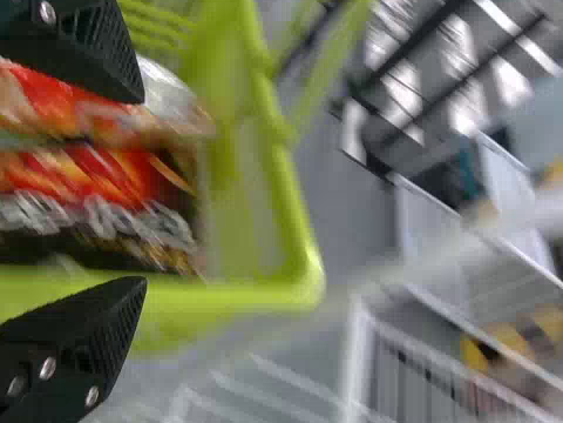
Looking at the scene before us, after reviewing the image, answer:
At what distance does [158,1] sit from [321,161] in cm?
151.5

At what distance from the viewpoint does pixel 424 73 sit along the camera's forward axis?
9.163 ft

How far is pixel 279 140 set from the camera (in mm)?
342

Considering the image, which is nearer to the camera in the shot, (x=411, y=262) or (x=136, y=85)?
(x=136, y=85)

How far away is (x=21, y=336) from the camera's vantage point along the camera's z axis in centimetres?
11.8

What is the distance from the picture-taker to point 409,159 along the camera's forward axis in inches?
86.55

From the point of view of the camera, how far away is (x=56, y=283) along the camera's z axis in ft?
0.793

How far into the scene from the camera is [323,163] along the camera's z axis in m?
1.898

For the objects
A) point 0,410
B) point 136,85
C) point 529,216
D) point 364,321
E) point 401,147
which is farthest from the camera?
point 401,147

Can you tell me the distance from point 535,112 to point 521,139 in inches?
5.48

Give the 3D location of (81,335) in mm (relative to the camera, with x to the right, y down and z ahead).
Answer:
(-51, 32, 125)

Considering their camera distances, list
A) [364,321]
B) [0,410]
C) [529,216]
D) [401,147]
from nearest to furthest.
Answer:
[0,410] < [529,216] < [364,321] < [401,147]

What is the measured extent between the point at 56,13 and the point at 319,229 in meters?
1.619

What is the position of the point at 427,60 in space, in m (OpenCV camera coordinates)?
(0.957, -0.991, 2.921)

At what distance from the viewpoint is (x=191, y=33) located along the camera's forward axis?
0.436m

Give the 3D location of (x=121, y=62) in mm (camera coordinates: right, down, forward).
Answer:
(-52, -48, 151)

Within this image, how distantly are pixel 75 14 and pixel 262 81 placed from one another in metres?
0.249

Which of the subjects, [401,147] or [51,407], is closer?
[51,407]

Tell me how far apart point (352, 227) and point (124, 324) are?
1.703 m

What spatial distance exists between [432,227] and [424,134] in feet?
2.420

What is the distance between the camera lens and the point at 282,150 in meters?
0.341

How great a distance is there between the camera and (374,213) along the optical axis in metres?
1.920

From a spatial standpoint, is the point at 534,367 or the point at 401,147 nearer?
the point at 534,367
